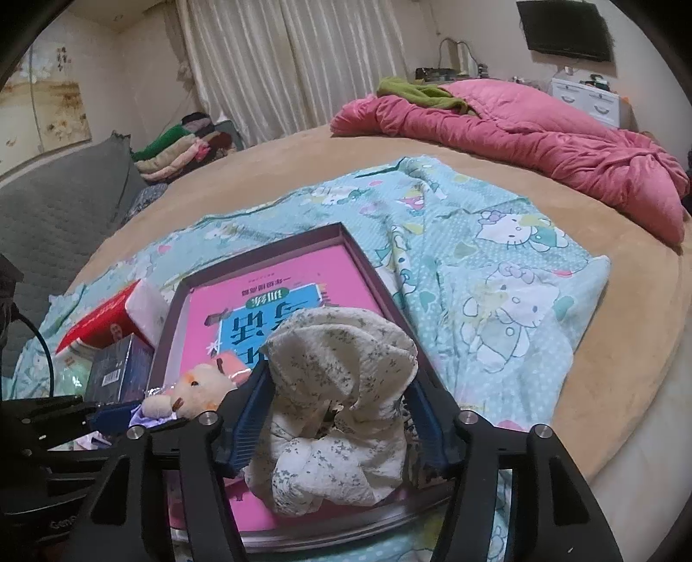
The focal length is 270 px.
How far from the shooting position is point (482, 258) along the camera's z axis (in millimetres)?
257

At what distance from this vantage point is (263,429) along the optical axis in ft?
0.332

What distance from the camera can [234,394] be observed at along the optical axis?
0.086 metres

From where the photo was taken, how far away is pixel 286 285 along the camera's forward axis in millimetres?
292

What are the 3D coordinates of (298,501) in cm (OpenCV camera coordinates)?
(-1.7, 8.2, 8.3)

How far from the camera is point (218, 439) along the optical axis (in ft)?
0.216

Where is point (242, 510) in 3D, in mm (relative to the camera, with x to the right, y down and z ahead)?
(-65, 141, 125)

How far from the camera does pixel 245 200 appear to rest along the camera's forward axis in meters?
0.585

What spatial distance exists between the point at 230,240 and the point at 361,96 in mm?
2789

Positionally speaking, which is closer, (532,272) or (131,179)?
(532,272)

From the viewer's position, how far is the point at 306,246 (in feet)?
1.070

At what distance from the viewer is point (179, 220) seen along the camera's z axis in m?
0.627

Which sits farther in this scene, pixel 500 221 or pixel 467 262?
pixel 500 221

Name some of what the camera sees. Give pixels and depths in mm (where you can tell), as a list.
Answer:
- pink quilt [519, 134]: 407 mm
- white floral cloth [342, 411]: 102 mm
- teal cartoon-print sheet [498, 260]: 248 mm
- round tan bed [627, 346]

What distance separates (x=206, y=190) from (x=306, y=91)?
2.142 metres

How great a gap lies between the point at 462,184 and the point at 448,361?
329 millimetres

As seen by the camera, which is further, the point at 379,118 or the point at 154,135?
the point at 154,135

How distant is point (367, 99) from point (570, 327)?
116.9cm
